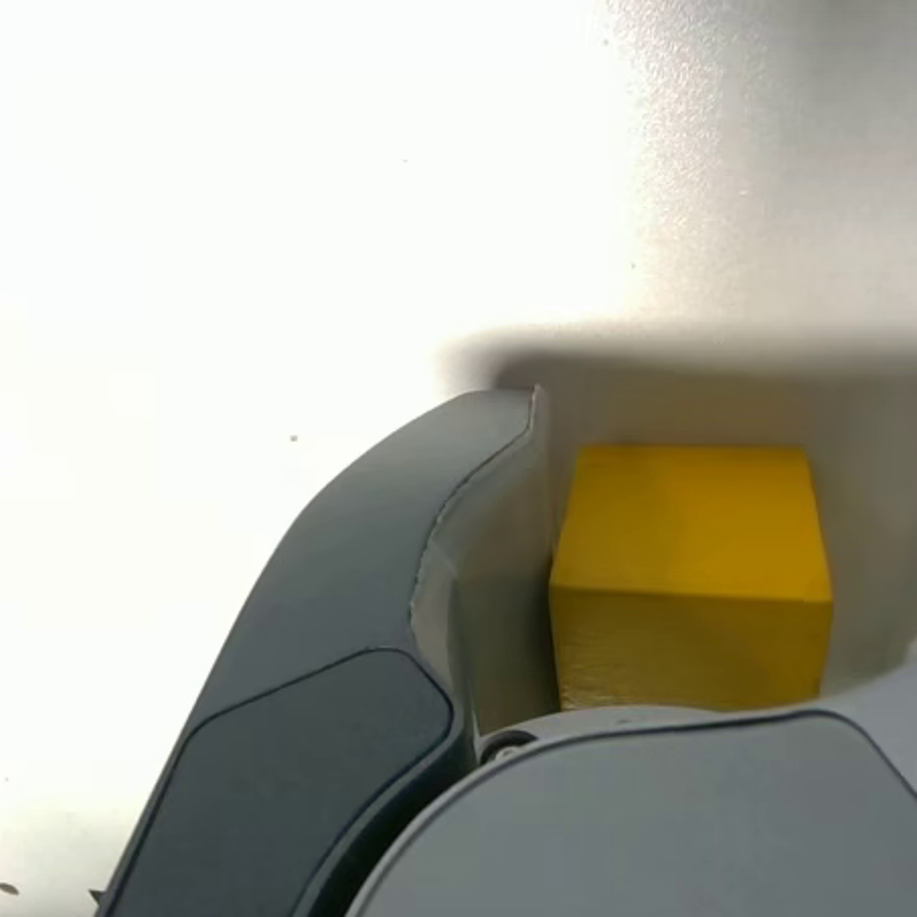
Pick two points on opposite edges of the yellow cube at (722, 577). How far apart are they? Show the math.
True span: about 4.0 cm
Opposite edges: (551, 577), (830, 577)
Span in pixels = 830 - 551 = 279 px
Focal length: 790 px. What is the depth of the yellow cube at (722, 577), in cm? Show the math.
Distance from the camera = focal length * true span / span in pixels = 790 * 4.0 / 279 = 11.3 cm
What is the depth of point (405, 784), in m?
0.064
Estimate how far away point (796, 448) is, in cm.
13.9
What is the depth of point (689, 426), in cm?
14.1
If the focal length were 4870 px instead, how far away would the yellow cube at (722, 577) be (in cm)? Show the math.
Distance from the camera = focal length * true span / span in pixels = 4870 * 4.0 / 279 = 69.8 cm
